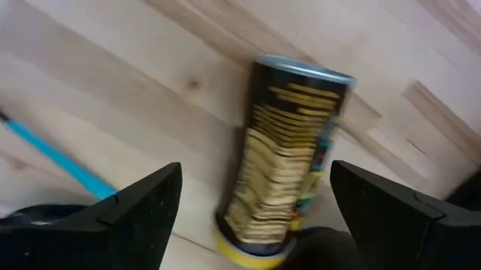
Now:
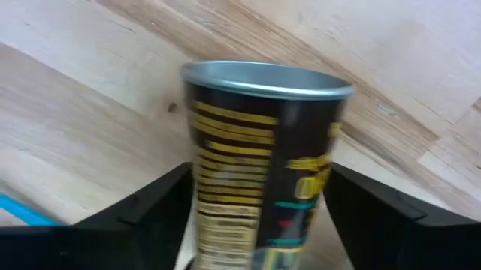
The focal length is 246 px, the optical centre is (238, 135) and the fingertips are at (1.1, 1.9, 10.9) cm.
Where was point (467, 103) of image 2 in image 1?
[398, 92]
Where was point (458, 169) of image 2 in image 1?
[393, 141]
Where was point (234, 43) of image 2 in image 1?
[240, 39]
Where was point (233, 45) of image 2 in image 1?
[239, 40]
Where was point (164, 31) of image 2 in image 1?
[191, 27]
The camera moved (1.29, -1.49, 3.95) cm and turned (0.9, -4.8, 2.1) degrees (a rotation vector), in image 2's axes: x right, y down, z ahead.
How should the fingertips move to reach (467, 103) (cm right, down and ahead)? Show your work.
In image 1: (398, 92)
Lens distortion: small
With the camera's turn undone = (398, 92) rotated by (-0.9, 4.8, -2.1) degrees = (427, 87)
Parallax in x = 427 - 467 = -40 px
Pixels from centre = 427 - 238 = 189 px
Depth = (focal length * move right - pixels from centre * move ahead) / parallax = (246 * 1.29 - 189 * 3.95) / (-40) = (317.34 - 746.55) / (-40) = -429.21 / (-40) = 10.7 cm
Right of the camera: about 10.1 cm
Down from the camera: about -1.5 cm
Offset = (right, down, depth) - fingertips = (10.1, -1.5, 10.7) - (1.1, 1.9, 10.9) = (9.0, -3.4, -0.2) cm
Between the fingers? no
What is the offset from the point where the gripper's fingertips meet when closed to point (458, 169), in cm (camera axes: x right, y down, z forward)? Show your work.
In image 1: (393, 141)
Lens distortion: small
With the camera's turn undone = (393, 141) rotated by (-0.9, 4.8, -2.1) degrees = (424, 139)
Parallax in x = 424 - 458 = -34 px
Pixels from centre = 424 - 238 = 186 px
Depth = (focal length * move right - pixels from centre * move ahead) / parallax = (246 * 1.29 - 186 * 3.95) / (-34) = (317.34 - 734.7) / (-34) = -417.36 / (-34) = 12.3 cm
Right of the camera = (x - centre x) * depth / focal length = (458 - 238) * 12.3 / 246 = 11.0 cm
Down from the camera = (y - centre y) * depth / focal length = (169 - 135) * 12.3 / 246 = 1.7 cm
Offset = (right, down, depth) - fingertips = (11.0, 1.7, 12.3) - (1.1, 1.9, 10.9) = (9.9, -0.2, 1.4) cm
Between the fingers? no
